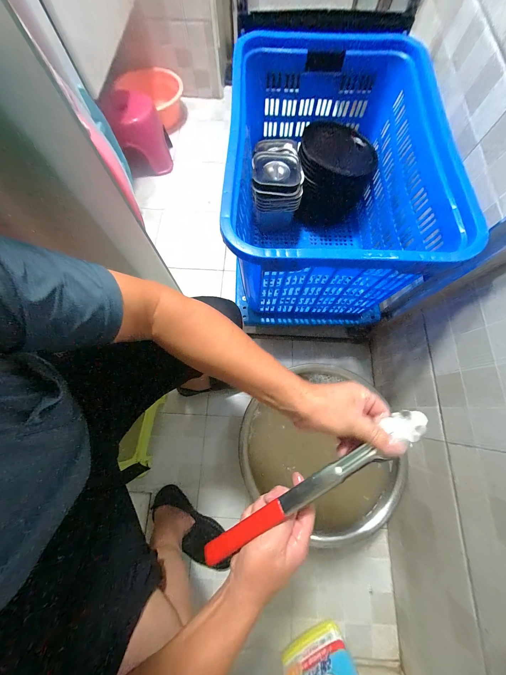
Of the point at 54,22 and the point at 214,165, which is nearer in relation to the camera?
the point at 54,22

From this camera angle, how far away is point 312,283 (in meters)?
0.539

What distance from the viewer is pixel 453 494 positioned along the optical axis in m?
0.512

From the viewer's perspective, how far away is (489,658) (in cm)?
40.6

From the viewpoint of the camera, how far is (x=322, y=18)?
0.644 metres

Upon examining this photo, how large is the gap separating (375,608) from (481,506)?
0.498 meters

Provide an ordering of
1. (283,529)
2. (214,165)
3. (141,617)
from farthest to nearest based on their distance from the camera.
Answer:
(214,165) > (141,617) > (283,529)

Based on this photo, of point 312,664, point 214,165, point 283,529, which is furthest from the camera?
point 214,165

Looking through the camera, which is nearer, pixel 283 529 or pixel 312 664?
pixel 283 529

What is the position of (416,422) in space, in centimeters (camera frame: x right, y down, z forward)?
(19.9, 10.3, 27.8)

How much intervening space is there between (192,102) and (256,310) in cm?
164.5

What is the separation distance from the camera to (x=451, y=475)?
0.517 meters

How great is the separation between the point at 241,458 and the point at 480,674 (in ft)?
1.865

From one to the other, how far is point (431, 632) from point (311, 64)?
142.4cm

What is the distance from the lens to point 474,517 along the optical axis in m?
0.458

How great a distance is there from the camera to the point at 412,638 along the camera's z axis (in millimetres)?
559

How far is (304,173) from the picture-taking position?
701mm

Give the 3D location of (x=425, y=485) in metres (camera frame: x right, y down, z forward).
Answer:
(0.436, 0.373, 0.579)

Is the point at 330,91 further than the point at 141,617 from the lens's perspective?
Yes

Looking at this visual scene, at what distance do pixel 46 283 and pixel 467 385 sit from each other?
69.7 centimetres

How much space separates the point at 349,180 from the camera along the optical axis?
0.707 meters

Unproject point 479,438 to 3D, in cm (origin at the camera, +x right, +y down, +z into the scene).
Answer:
(43.7, 19.5, 44.2)

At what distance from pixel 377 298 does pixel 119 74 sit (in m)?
2.036
